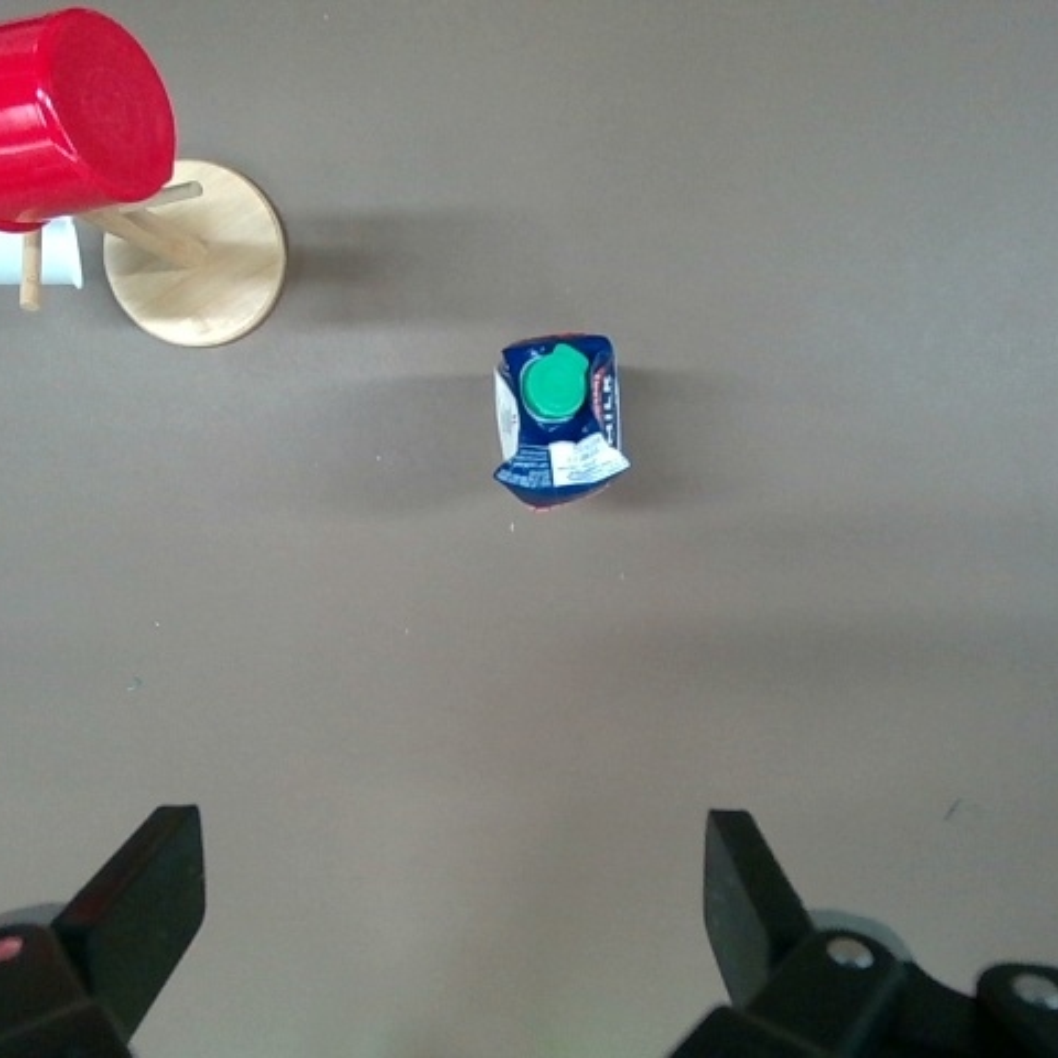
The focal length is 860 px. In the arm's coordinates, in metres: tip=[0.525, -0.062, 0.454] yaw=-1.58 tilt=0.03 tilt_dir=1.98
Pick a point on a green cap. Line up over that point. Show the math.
Green cap: pixel (556, 375)
Spot straight below the gripper: (509, 562)
Offset right in the picture ≈ 0.029 m
Offset up in the picture ≈ 0.115 m
Picture right, in the arm's axes = (cos(yaw), sin(yaw)) = (cos(-1.58), sin(-1.58)) = (-0.009, -1.000)
Picture up, in the arm's axes = (-sin(yaw), cos(yaw)) = (1.000, -0.009)
Move = offset right · picture right + offset up · picture up = 0.029 · (-0.009, -1.000) + 0.115 · (1.000, -0.009) = (0.115, -0.030) m
Target = tip + move = (0.525, -0.062) + (0.115, -0.030) = (0.640, -0.092) m
Distance to move = √(0.115² + (-0.030)²) = 0.119 m
Lined up already (within 0.02 m)? 0.119 ≥ 0.02, so no
